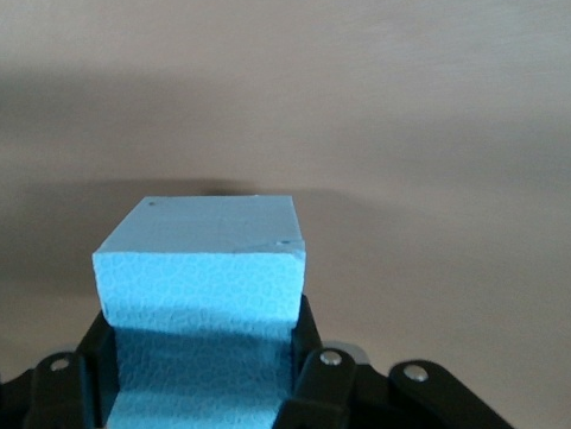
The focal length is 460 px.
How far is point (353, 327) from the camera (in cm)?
23.7
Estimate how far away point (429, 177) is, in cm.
21.9
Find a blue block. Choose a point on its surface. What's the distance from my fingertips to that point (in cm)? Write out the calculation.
Where the fingertips would meet: at (207, 317), depth ≈ 16.4 cm
Blue block: at (200, 273), depth ≈ 13.0 cm
Ahead = object depth - fingertip depth = 13.0 - 16.4 = -3.4 cm
Right of the fingertips ≈ 0.0 cm
Down from the fingertips ≈ -2.5 cm
Total distance = sqrt(ahead^2 + right^2 + down^2) = sqrt((-3.4)^2 + 0.0^2 + (-2.5)^2) = 4.2 cm
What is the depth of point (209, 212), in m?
0.164
